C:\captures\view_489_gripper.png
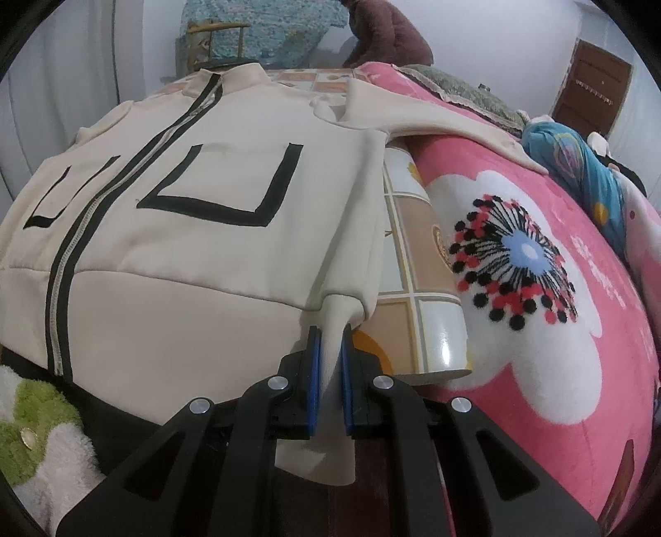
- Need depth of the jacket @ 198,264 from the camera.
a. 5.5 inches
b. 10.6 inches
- a.
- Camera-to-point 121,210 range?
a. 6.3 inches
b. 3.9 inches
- a.
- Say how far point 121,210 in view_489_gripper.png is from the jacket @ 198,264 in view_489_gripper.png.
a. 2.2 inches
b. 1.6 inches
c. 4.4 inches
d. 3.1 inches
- c.
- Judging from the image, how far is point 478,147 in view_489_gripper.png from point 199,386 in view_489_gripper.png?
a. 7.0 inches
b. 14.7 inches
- b.
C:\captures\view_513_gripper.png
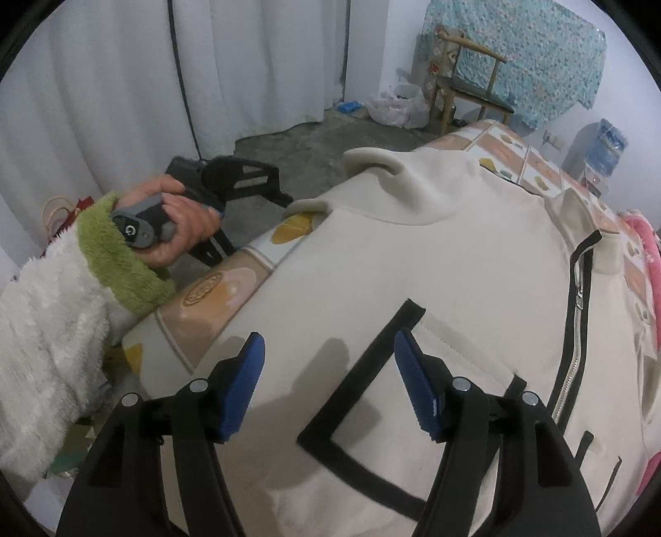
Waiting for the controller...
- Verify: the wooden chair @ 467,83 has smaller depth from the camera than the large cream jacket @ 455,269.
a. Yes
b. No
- b.
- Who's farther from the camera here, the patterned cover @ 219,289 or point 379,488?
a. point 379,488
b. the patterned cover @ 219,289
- b.
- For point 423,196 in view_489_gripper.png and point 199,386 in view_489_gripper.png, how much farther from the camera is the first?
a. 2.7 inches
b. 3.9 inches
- b.
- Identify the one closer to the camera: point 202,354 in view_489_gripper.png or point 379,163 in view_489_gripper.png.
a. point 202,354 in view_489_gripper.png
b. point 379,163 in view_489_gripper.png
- a.
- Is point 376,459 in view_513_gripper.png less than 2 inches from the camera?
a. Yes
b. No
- b.
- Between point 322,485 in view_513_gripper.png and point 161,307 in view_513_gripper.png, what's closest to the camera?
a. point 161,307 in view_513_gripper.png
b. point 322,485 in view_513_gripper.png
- b.
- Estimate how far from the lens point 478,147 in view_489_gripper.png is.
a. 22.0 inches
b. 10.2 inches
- b.
